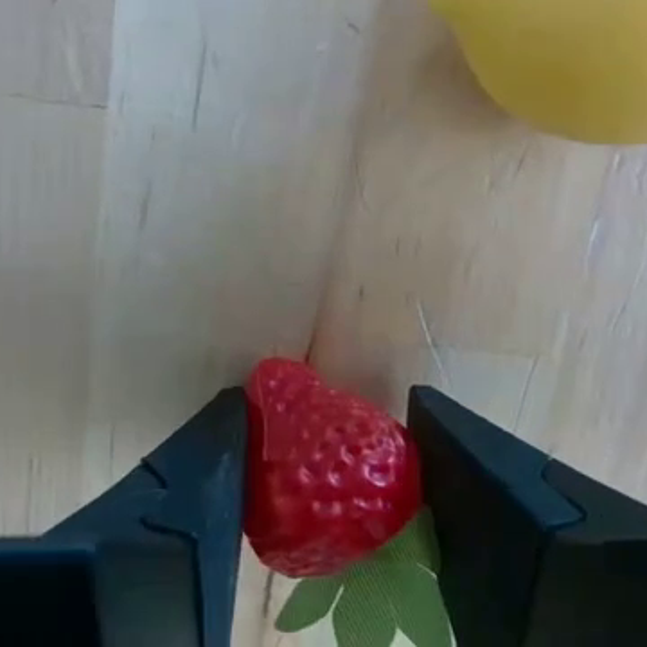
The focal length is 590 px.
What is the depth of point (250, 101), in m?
0.10
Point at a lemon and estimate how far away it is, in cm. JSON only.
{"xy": [617, 70], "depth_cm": 7.1}
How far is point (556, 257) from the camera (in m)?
0.11
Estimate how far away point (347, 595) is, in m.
0.09
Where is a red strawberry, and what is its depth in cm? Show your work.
Pixel: (333, 495)
Edges: (331, 573), (334, 391)
Size in pixels = sqrt((334 - 331)^2 + (573 - 391)^2) = 182 px
True size: about 2.8 cm
Depth = focal length * true size / size in pixels = 590 * 2.8 / 182 = 9.1 cm
